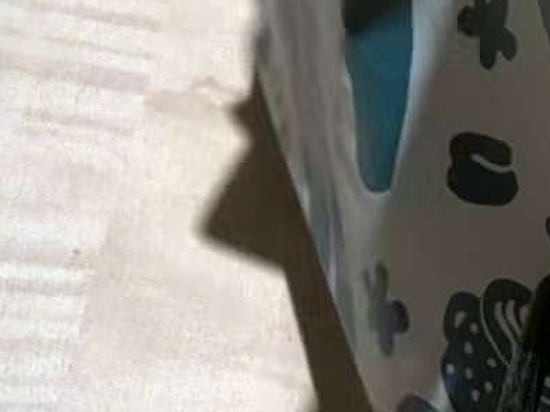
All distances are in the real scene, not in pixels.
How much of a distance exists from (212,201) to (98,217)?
0.084ft

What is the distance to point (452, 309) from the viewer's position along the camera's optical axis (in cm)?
14.6

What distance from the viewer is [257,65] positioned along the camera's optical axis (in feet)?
0.84

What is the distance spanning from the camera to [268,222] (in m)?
0.23

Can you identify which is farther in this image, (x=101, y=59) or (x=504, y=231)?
(x=101, y=59)

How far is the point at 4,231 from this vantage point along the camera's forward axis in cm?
22.5

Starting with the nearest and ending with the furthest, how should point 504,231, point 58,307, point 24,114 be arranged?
point 504,231
point 58,307
point 24,114

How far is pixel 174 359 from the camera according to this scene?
0.21m

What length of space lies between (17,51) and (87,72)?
16 mm

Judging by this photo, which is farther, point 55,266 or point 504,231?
point 55,266

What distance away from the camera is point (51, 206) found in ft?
0.75

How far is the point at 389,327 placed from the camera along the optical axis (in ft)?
0.54

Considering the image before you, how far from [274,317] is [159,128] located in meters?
0.06

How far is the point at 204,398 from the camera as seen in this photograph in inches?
8.12

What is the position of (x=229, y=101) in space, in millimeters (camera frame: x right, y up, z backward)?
(-11, 26, -251)

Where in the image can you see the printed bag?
(453, 153)

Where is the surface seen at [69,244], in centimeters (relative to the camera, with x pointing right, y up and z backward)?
(-4.5, -1.0, -22.4)
